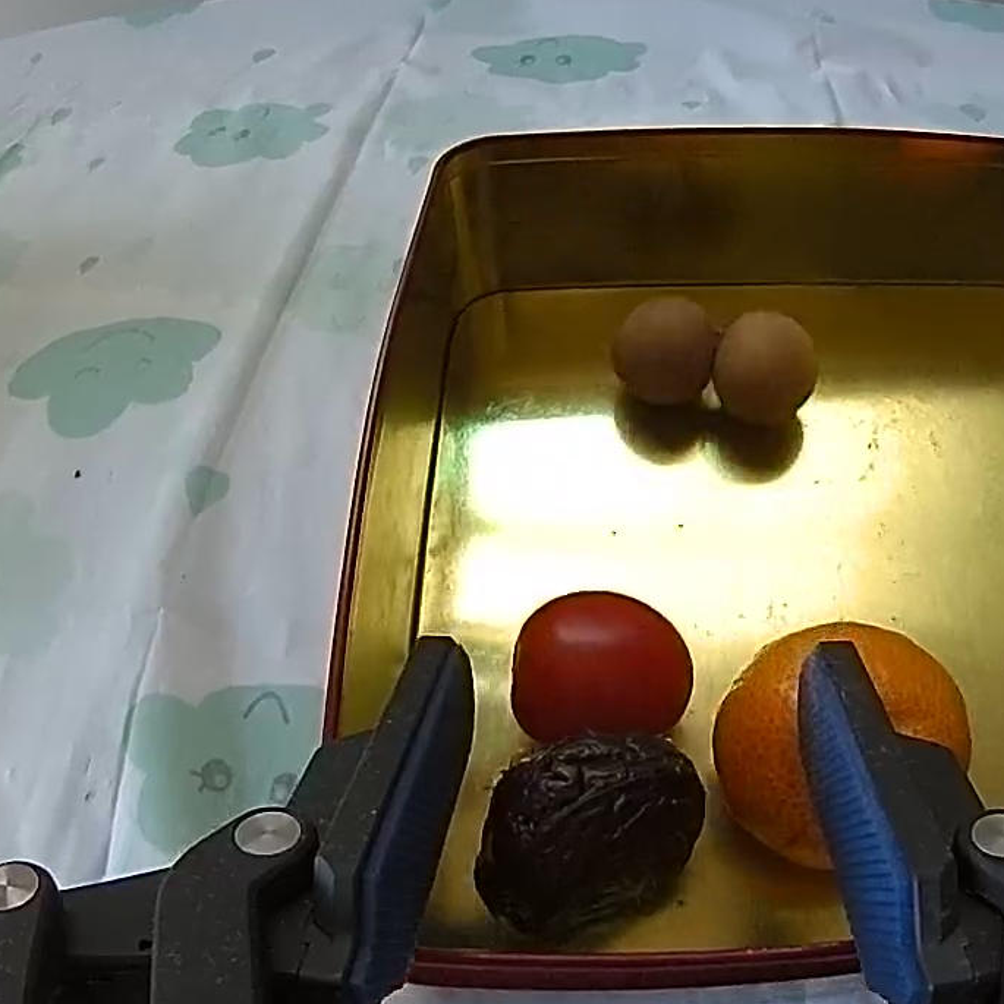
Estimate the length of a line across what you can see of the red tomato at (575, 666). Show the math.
True size ~ 3.0 cm
Edges: (511, 670), (691, 659)
Apparent size = sqrt((691 - 511)**2 + (670 - 659)**2) = 180 px
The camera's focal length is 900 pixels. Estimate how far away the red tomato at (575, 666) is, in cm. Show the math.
Depth = focal length * true size / apparent size = 900 * 3.0 / 180 = 15.0 cm
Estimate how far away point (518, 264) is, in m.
0.231
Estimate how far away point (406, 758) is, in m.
0.089
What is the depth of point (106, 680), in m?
0.162
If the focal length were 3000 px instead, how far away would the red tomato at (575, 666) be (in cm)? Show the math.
Depth = focal length * true size / apparent size = 3000 * 3.0 / 180 = 50.0 cm
